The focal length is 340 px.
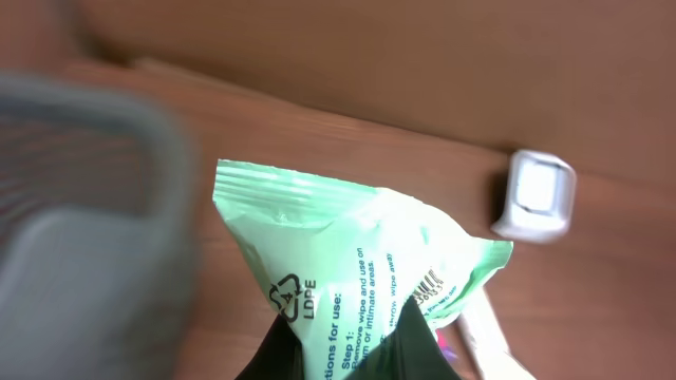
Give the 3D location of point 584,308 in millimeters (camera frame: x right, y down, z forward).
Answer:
(395, 190, 547)

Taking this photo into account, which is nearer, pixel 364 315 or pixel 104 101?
pixel 364 315

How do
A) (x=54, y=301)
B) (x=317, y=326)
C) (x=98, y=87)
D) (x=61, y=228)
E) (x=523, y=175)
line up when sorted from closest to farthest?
(x=317, y=326) → (x=54, y=301) → (x=61, y=228) → (x=523, y=175) → (x=98, y=87)

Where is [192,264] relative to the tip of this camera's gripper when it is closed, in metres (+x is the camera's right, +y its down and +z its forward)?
(-0.208, 0.071, 0.391)

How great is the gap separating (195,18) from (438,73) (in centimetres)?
36.9

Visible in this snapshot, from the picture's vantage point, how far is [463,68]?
1.596 feet

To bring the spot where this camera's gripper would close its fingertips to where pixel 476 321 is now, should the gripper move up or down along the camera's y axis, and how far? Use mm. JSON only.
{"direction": "down", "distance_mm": 149}

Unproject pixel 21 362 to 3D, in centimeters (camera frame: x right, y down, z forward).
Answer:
(-37.0, 19.9, 39.6)

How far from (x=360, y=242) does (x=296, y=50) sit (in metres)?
0.503

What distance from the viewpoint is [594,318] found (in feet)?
1.785

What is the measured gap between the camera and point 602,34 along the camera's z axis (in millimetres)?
401

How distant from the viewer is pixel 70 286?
0.427 m

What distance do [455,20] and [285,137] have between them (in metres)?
0.309

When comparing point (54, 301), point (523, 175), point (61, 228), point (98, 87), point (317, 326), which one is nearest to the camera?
point (317, 326)

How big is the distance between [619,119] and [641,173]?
0.616 feet

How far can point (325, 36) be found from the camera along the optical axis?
0.488 m

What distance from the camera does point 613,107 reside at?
1.635 ft

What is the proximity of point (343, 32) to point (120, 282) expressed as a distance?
44.4 cm

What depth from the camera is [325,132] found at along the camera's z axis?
0.596 metres

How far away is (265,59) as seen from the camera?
1.812 ft

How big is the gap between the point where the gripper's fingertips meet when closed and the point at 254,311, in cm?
42.0

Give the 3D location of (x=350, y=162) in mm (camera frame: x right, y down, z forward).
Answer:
(17, -49, 582)

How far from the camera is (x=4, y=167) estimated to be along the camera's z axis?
1.465ft

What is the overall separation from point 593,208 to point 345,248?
2.333ft

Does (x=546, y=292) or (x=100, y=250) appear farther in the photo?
(x=546, y=292)

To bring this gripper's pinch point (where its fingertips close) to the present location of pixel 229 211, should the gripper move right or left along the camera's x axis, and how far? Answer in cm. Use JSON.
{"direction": "left", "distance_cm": 2.6}

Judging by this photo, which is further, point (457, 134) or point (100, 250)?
point (457, 134)
